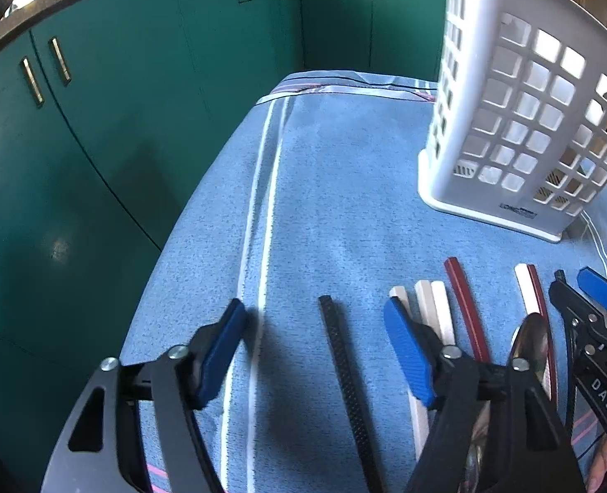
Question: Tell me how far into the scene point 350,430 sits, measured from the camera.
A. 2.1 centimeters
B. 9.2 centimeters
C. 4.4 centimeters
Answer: B

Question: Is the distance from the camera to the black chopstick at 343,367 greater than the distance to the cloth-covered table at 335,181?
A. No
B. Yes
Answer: A

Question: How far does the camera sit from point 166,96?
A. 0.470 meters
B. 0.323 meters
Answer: A

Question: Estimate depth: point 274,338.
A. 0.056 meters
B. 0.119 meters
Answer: B

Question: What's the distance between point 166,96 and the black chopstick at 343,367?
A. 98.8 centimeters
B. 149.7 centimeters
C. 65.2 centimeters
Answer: C

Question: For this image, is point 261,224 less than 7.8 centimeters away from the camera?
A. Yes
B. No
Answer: B

